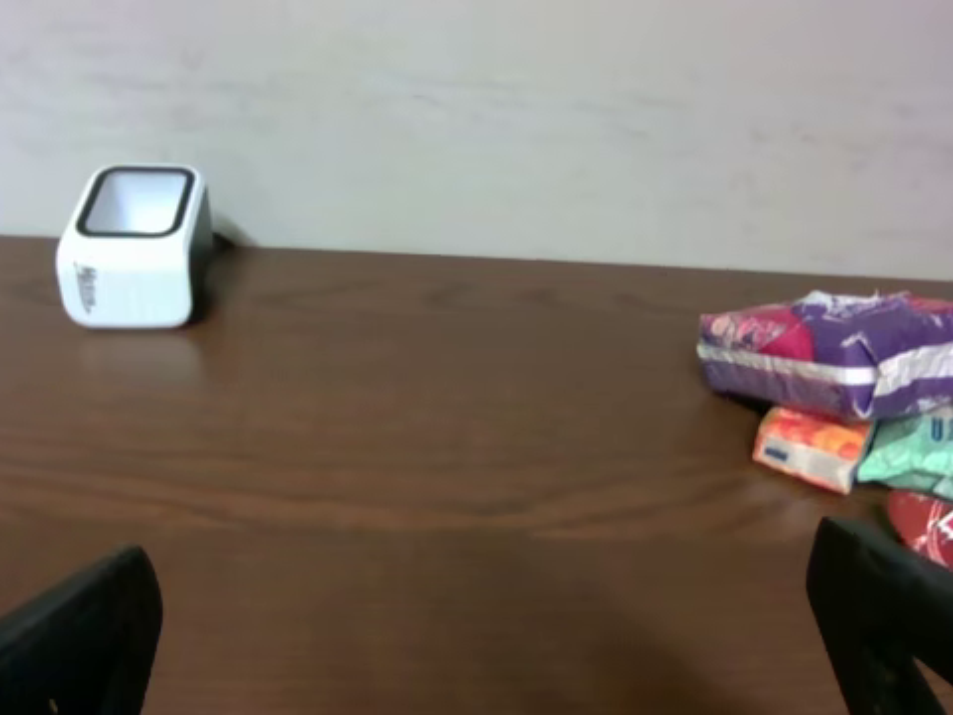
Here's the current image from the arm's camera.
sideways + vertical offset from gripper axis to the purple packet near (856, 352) 20.2 cm right, 6.7 cm down
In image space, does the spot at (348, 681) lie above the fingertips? no
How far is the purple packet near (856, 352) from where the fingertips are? 31.6 cm
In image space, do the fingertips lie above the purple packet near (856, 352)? no
